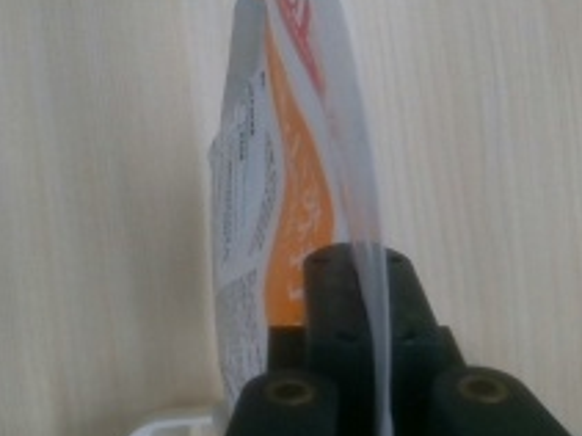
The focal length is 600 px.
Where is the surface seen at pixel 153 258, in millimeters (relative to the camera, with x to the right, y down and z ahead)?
(-75, 22, 326)

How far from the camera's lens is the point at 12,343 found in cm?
31.0

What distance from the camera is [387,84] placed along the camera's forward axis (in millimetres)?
357

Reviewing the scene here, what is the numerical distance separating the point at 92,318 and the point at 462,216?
0.221m

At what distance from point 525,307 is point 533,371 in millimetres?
40

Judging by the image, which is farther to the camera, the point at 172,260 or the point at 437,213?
the point at 437,213

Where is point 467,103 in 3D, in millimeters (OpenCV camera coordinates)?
(107, -69, 366)

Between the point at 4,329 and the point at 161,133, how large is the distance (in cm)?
13.2

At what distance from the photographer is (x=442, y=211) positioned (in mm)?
360

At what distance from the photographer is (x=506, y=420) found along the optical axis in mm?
65

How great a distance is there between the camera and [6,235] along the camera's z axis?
1.025ft

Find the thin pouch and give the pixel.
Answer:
(299,155)

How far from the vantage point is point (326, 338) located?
8.0 centimetres

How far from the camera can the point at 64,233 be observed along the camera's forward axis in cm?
31.8

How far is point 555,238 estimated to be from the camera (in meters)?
0.374

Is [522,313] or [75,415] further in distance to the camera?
[522,313]

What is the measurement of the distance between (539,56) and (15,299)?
337 millimetres

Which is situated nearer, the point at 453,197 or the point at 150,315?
the point at 150,315
